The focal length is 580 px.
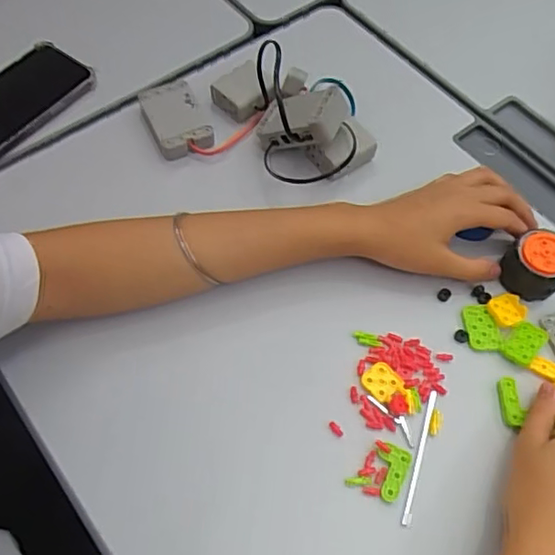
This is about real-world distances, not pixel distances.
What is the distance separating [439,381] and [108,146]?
36.3 cm

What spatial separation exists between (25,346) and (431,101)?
445mm

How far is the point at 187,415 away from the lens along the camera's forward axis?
1.447 ft

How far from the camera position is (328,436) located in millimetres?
427

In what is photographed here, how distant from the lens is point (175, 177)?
55.0 cm

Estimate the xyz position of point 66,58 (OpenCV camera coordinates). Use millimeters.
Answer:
(-211, -219, 582)

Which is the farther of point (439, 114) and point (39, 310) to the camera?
point (439, 114)

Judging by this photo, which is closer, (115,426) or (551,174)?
(115,426)

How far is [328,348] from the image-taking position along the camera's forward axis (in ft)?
1.497

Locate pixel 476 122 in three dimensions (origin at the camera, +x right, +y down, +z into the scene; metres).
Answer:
(0.199, -0.155, 0.580)

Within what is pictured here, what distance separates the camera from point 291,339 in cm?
45.8

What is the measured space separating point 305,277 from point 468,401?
0.523ft

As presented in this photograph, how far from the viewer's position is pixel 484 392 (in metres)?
0.444

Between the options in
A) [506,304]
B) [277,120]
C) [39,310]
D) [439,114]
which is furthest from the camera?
[439,114]

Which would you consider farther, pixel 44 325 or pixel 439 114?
pixel 439 114

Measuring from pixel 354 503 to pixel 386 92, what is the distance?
40.7 cm

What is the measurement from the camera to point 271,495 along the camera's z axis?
1.367 ft

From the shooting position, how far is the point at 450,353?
0.458m

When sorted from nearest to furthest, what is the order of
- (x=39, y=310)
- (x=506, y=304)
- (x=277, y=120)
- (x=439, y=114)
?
(x=39, y=310)
(x=506, y=304)
(x=277, y=120)
(x=439, y=114)

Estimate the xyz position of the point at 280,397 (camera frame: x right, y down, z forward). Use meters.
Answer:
(0.002, 0.091, 0.439)

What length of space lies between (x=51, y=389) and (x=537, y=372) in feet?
1.220

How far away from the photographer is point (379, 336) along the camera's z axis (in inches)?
18.19

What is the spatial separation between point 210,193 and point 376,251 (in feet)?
0.583
